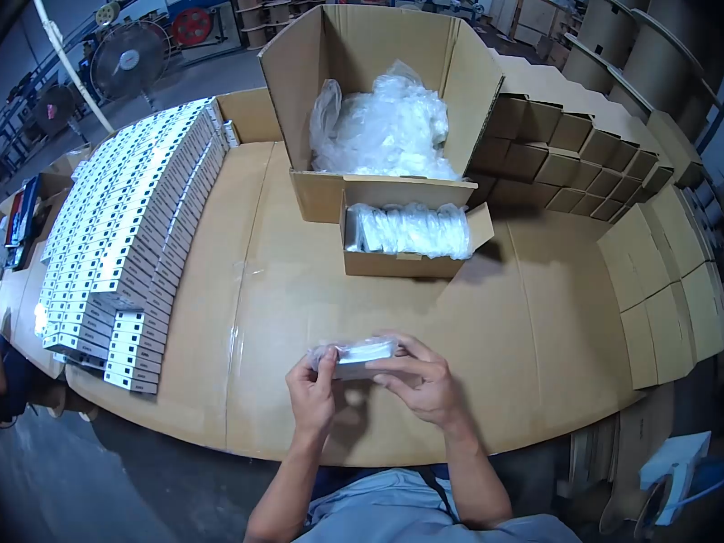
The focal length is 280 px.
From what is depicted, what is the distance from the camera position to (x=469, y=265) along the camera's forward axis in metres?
0.550

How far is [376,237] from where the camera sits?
1.497 ft

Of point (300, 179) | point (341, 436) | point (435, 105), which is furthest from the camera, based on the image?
point (435, 105)

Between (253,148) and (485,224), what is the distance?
626 mm

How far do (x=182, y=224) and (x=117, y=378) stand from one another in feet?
1.190

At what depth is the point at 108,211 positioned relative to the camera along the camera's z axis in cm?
40.0

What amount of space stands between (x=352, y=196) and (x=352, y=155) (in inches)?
4.01

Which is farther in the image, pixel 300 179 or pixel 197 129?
pixel 197 129

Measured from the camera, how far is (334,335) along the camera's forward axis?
0.494 meters

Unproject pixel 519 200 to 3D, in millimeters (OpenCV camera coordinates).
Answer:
(394, -177, 601)

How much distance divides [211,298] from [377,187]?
401 mm

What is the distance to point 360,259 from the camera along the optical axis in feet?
1.665

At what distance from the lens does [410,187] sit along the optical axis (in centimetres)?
44.2

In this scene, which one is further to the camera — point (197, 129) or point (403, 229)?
point (197, 129)

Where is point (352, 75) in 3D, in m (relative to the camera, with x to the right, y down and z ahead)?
(-0.018, -0.457, 0.532)

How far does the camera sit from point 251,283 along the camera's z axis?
0.540 m

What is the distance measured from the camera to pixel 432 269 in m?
0.533

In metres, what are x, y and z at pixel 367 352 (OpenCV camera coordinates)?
(0.007, 0.102, 0.343)

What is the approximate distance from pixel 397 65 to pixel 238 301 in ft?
2.027

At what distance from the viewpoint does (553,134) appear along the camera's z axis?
420mm

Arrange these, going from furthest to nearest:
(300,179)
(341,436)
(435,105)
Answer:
(435,105) → (300,179) → (341,436)

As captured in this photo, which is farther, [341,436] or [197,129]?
[197,129]

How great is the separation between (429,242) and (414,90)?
0.369 meters
